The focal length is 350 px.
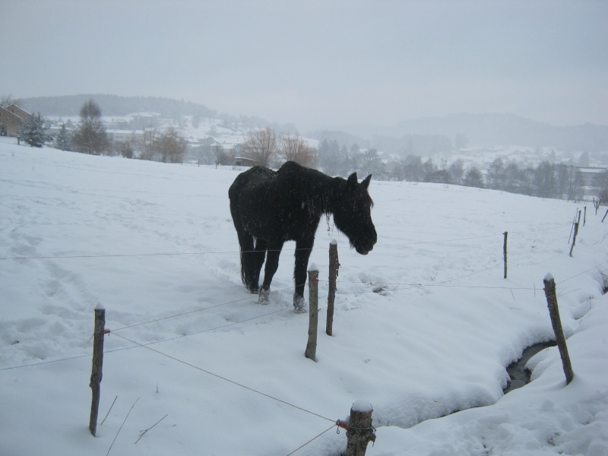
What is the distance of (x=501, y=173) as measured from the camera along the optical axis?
7675 centimetres

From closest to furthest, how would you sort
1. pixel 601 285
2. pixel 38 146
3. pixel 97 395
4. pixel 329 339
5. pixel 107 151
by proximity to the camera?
pixel 97 395 < pixel 329 339 < pixel 601 285 < pixel 38 146 < pixel 107 151

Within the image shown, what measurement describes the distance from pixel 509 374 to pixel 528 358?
83cm

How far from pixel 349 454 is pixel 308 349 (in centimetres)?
212

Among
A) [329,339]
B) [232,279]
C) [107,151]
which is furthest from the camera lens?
[107,151]

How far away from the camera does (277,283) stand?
6.71m

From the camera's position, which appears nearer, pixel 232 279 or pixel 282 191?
pixel 282 191

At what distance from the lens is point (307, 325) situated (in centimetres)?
502

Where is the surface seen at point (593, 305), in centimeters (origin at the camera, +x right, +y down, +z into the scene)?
(614, 166, 736)

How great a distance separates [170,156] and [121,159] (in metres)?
25.3

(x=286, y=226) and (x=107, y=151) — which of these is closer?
(x=286, y=226)

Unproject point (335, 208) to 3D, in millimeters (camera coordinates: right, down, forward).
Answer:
(465, -286, 5105)

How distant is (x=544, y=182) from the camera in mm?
71750

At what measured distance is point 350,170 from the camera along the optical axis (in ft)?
177

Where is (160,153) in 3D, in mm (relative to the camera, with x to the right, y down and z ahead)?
(-22802, -11915, 55156)

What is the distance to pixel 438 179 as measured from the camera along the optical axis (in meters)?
63.7

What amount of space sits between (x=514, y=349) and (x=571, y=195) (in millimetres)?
70256

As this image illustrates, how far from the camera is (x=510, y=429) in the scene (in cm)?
331

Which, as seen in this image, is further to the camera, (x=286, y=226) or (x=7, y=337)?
(x=286, y=226)

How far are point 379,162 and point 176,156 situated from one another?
40239 millimetres

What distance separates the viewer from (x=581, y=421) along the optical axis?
130 inches

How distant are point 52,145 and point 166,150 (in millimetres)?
14758

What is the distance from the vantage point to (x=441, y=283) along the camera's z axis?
7.79m
